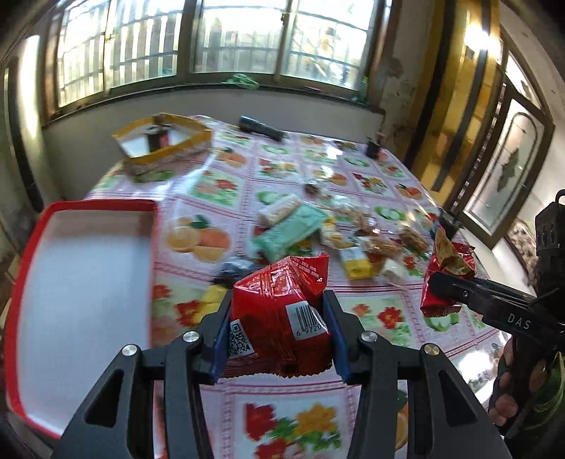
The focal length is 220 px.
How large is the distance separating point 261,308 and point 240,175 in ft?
1.176

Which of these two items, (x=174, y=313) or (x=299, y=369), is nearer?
(x=299, y=369)

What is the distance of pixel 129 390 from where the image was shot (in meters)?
0.044

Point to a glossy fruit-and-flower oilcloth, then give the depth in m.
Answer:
(318, 417), 0.149 m

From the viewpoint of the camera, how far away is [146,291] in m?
0.186

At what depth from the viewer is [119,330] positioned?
152mm

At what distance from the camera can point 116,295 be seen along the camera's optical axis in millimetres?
172

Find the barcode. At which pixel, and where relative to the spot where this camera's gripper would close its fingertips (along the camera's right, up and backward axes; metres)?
(308,321), offset (0.012, 0.000, 0.044)

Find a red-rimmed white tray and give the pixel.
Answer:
[85, 275]

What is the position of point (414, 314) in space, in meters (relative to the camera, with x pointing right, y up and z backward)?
(0.188, -0.105, -0.249)

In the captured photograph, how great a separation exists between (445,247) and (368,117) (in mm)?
1393

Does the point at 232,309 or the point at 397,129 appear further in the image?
the point at 397,129

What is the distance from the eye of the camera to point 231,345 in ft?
0.289

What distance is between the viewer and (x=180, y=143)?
1.124 feet

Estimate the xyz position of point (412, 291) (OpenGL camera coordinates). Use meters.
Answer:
(0.200, -0.078, -0.277)

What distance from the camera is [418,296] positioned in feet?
0.889

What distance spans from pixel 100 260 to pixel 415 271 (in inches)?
17.52

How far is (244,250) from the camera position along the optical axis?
0.927 ft

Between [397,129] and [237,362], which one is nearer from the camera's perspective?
[237,362]

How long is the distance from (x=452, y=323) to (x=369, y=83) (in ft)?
4.562
